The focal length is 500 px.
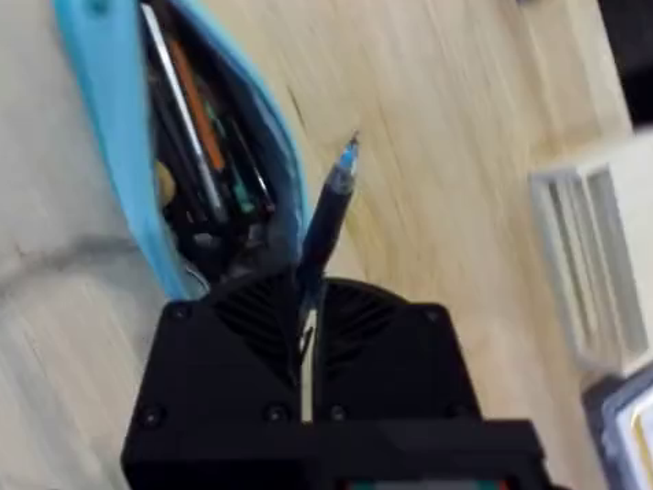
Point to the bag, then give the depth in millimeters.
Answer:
(111, 94), 274 millimeters

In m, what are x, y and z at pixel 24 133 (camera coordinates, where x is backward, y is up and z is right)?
(-0.303, 0.069, -0.189)

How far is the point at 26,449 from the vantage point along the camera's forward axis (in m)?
0.32

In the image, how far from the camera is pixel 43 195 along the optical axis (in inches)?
12.20

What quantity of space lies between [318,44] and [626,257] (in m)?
0.31

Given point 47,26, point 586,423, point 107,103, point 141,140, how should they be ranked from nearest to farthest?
point 141,140 → point 107,103 → point 47,26 → point 586,423

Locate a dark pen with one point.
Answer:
(327, 218)

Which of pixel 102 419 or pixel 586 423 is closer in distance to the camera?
pixel 102 419

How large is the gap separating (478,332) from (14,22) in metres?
0.42

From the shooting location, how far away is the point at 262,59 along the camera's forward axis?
0.36 metres

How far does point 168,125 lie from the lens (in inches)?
11.89

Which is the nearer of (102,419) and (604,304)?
(102,419)

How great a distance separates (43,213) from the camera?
311 mm

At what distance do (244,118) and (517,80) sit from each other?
26.3 cm

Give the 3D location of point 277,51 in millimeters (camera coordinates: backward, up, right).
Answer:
(-361, 141, -36)

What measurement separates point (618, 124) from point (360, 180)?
28.1 centimetres

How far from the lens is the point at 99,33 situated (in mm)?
270

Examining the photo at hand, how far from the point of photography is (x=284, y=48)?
14.29 inches

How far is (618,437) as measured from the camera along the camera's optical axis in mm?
474
